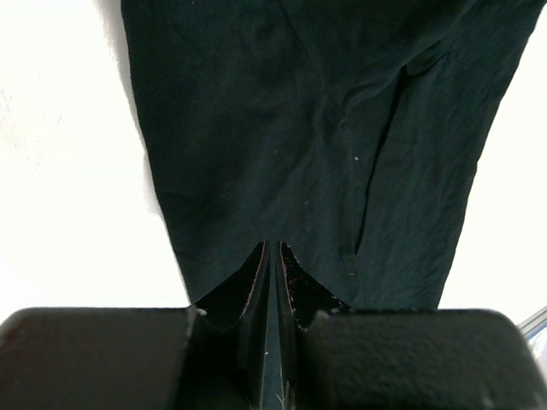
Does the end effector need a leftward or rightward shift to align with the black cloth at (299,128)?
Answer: right
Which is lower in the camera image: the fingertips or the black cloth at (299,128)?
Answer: the fingertips
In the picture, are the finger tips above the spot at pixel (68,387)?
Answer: yes
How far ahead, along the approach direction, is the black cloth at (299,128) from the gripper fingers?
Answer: 62 millimetres
